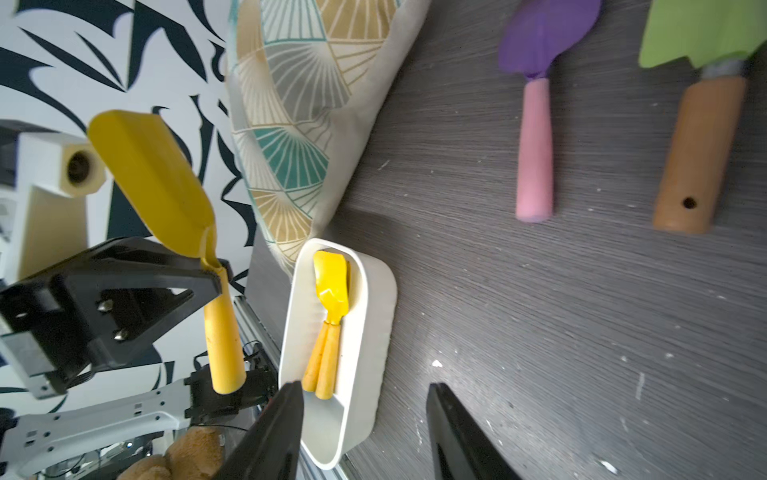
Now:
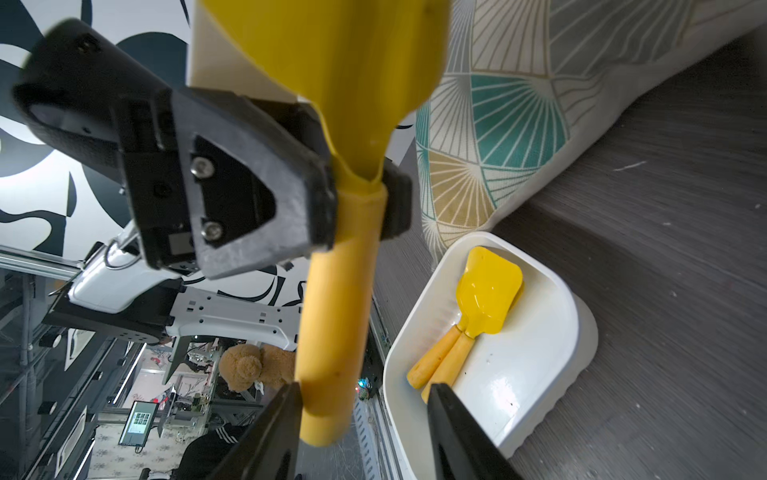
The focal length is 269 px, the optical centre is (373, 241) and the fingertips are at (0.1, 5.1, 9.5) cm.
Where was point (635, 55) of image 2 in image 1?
[333, 103]
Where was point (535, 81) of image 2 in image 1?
[286, 127]
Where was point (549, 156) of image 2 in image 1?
[324, 172]
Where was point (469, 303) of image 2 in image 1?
[328, 298]
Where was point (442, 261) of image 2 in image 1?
[295, 273]
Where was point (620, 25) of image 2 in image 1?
[314, 89]
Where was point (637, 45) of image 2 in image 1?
[330, 98]
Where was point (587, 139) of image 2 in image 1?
[349, 155]
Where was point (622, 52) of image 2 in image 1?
[324, 103]
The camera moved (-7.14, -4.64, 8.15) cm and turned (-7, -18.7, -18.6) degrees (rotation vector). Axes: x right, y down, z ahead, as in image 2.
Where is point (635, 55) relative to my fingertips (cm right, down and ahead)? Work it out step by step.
In image 1: (333, 103)
Lens distortion: small
Without the rotation = (333, 103) rotated by (7, 18.7, 18.6) degrees = (478, 62)
Disparity in x = 478 - 635 = -157 px
Pixels from centre = 478 - 373 = 105 px
Depth = (focal length * move right - pixels from centre * move ahead) / disparity = (269 * (-7.14) - 105 * 8.15) / (-157) = (-1920.66 - 855.75) / (-157) = -2776.41 / (-157) = 17.7 cm
Right of the camera: about 17.4 cm
Down from the camera: about -11.4 cm
Offset = (right, down, depth) - fingertips = (17.4, -11.4, 17.7) - (0.1, 5.1, 9.5) = (17.3, -16.5, 8.2) cm
Between the fingers? no
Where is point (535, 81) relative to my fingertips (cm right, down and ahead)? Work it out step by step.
In image 1: (286, 127)
Lens distortion: small
Without the rotation = (286, 127) rotated by (7, 18.7, 18.6) degrees = (420, 81)
Disparity in x = 420 - 535 = -115 px
Pixels from centre = 420 - 373 = 47 px
Depth = (focal length * move right - pixels from centre * move ahead) / disparity = (269 * (-7.14) - 47 * 8.15) / (-115) = (-1920.66 - 383.05) / (-115) = -2303.71 / (-115) = 20.0 cm
Right of the camera: about 12.1 cm
Down from the camera: about -11.1 cm
Offset = (right, down, depth) - fingertips = (12.1, -11.1, 20.0) - (0.1, 5.1, 9.5) = (12.0, -16.2, 10.5) cm
Between the fingers? no
